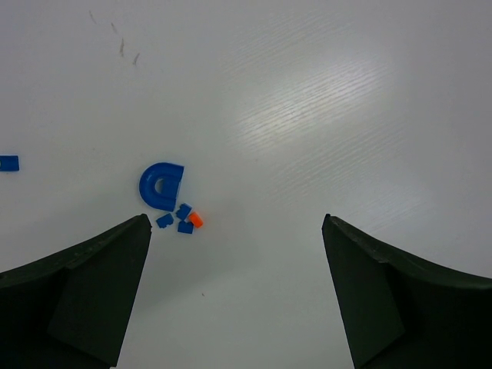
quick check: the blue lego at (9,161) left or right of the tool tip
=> left
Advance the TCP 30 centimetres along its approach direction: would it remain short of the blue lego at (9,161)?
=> no
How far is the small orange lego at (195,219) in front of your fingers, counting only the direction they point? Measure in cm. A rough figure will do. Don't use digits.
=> ten centimetres
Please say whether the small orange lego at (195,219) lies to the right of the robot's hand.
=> no
